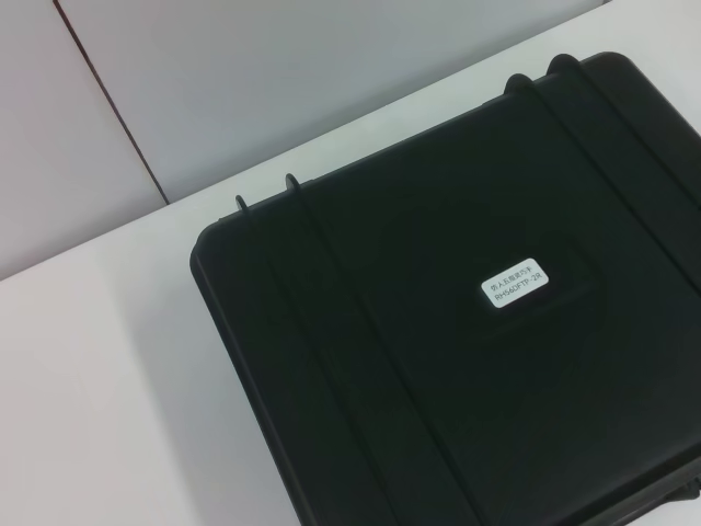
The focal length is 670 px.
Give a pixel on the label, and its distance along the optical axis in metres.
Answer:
[514, 284], 0.320 metres

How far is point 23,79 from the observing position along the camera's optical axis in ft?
1.169

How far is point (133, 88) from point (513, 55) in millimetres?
281

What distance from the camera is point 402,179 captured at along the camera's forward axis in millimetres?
351

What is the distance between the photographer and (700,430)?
28.9cm

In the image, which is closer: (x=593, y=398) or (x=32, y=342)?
(x=593, y=398)

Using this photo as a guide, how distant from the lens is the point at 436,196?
0.345m

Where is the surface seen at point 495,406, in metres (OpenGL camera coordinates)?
(0.064, -0.060, -0.298)

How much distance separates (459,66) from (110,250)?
0.970 feet

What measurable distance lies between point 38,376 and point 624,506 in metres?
0.342

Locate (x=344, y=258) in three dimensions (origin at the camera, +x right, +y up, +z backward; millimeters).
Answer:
(-3, 7, -335)

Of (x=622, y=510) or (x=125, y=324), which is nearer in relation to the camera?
(x=622, y=510)

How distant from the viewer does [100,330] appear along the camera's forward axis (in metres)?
0.431

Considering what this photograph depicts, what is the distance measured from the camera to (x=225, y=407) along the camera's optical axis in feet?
1.301

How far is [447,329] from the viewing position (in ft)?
1.031

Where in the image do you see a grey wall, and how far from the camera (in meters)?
[274, 77], 0.444 meters

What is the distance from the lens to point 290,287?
331 millimetres

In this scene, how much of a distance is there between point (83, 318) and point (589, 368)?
1.022 feet
